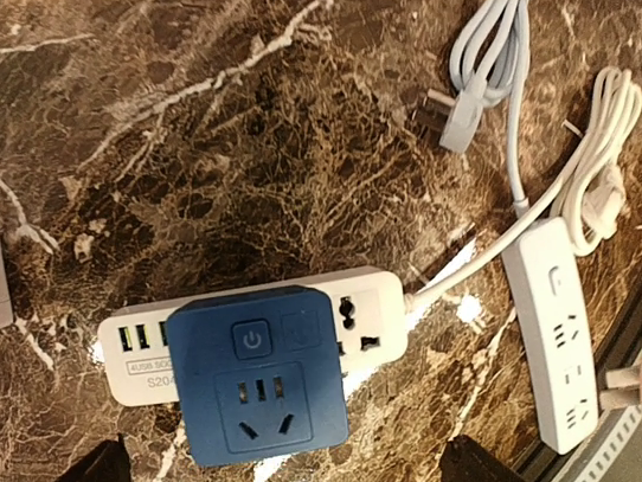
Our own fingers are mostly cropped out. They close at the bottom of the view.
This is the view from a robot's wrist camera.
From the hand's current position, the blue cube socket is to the left.
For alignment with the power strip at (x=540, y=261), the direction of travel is right.
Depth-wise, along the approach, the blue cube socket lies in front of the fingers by 46 millimetres.
